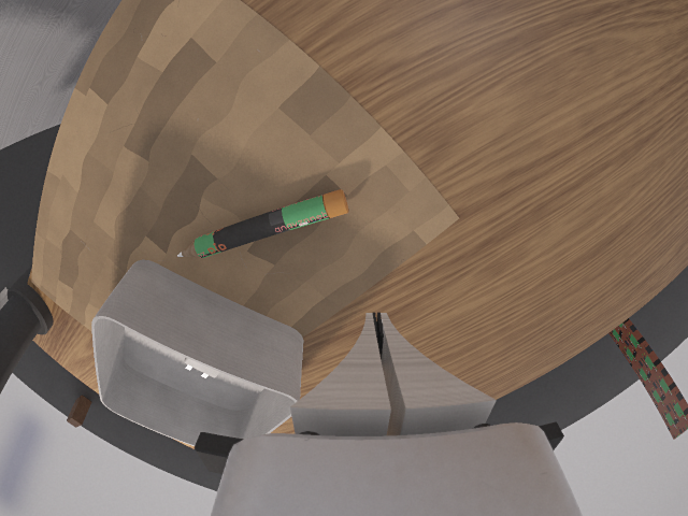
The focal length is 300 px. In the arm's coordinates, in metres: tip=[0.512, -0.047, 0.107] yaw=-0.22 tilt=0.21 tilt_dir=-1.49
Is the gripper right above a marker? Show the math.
Marker: pixel (269, 225)
Where the gripper would land: (352, 195)
Error right in the picture ≈ -0.060 m
Error up in the picture ≈ -0.013 m
Picture right, in the arm's axes = (cos(yaw), sin(yaw)) = (cos(-0.22), sin(-0.22)) = (0.976, -0.218)
Picture up, in the arm's axes = (-sin(yaw), cos(yaw)) = (0.218, 0.976)
Move = error right × picture right + error up × picture up = -0.060 × (0.976, -0.218) + (-0.013) × (0.218, 0.976) = (-0.061, 0.000) m
New position = tip + move = (0.512, -0.047) + (-0.061, 0.000) = (0.451, -0.047) m
Length of the move = √((-0.061)² + 0.000²) = 0.061 m
Lined up (within 0.02 m)? 0.061 ≥ 0.02, so no
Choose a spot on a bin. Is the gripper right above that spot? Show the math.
Bin: pixel (202, 338)
Where the gripper would land: (352, 195)
Error right in the picture ≈ -0.124 m
Error up in the picture ≈ -0.093 m
Picture right, in the arm's axes = (cos(yaw), sin(yaw)) = (cos(-0.22), sin(-0.22)) = (0.976, -0.218)
Picture up, in the arm's axes = (-sin(yaw), cos(yaw)) = (0.218, 0.976)
Move = error right × picture right + error up × picture up = -0.124 × (0.976, -0.218) + (-0.093) × (0.218, 0.976) = (-0.141, -0.064) m
New position = tip + move = (0.512, -0.047) + (-0.141, -0.064) = (0.371, -0.111) m
Length of the move = √((-0.141)² + (-0.064)²) = 0.155 m
Lined up (within 0.02 m)? 0.155 ≥ 0.02, so no
